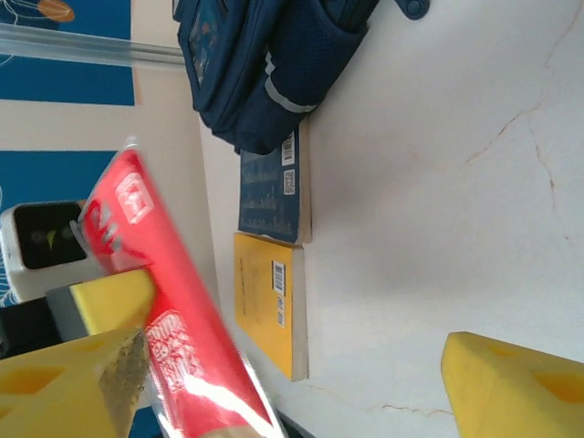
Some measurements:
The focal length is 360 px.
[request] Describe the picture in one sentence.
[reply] A gripper with yellow fingers is beside a shiny red packet, with a yellow book, a dark blue book and a navy backpack on a pale surface behind it.
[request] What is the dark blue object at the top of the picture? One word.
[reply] Backpack
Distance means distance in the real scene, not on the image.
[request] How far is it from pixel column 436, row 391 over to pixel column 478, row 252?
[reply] That's roughly 9.5 centimeters.
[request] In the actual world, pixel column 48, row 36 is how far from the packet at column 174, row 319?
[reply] About 84.8 centimeters apart.
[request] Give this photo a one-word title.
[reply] Gripping
